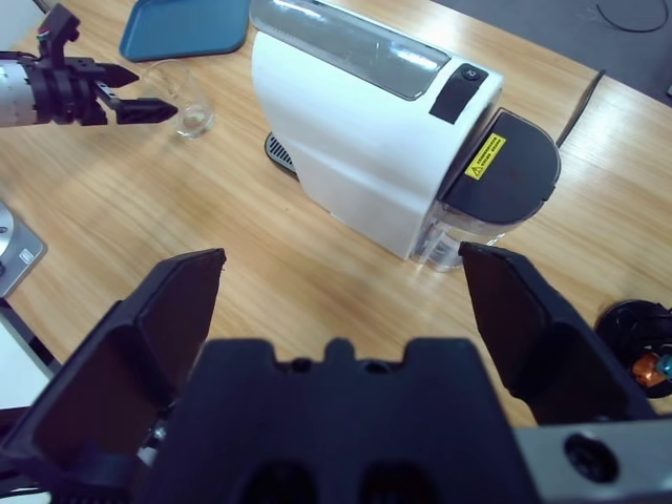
> What's the length of the vector from point (433,87) to the white coffee machine near (357,126)?
Options: 0.034m | 0.060m
0.060m
> the depth at the white coffee machine near (357,126)?
Options: 0.806m | 0.443m | 0.244m | 1.464m
0.244m
> For this image, is the camera closer to point (259,177) or not, when compared with point (596,64)?
Options: Yes | No
Yes
